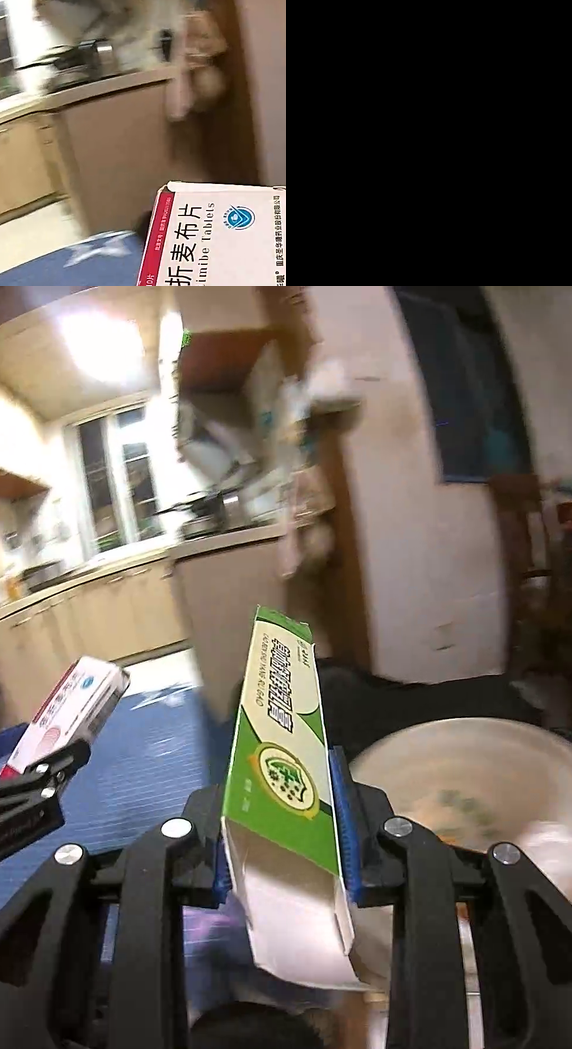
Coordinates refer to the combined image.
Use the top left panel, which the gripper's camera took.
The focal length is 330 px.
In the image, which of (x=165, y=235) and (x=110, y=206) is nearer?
(x=165, y=235)

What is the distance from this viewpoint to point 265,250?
0.380 feet

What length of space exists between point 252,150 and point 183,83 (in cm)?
31.5

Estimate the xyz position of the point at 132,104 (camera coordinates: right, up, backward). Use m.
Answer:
(-0.039, 0.138, -1.191)

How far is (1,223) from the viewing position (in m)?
2.464

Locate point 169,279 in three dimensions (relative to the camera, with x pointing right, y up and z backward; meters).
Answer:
(0.009, -0.051, -0.117)

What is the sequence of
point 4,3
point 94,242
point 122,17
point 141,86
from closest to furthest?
point 94,242
point 141,86
point 122,17
point 4,3

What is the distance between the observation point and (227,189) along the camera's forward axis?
0.480ft

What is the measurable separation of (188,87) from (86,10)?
1.267 meters

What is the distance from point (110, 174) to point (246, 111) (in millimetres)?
519

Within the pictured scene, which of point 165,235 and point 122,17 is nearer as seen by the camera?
point 165,235

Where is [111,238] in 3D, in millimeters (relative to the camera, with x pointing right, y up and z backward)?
(-58, -169, -581)

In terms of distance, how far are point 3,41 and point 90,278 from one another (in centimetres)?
290.9

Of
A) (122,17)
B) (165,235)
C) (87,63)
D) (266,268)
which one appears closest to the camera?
(266,268)

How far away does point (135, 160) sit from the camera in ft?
4.019

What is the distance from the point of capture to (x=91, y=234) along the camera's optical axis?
1193 mm

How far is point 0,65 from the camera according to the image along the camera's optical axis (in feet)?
9.355

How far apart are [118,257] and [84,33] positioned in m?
1.990

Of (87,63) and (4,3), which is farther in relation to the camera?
(4,3)

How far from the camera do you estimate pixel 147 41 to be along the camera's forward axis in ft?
5.304

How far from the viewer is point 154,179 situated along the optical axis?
125.9 cm

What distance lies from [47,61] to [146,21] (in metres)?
0.730

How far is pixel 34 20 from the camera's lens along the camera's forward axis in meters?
2.801
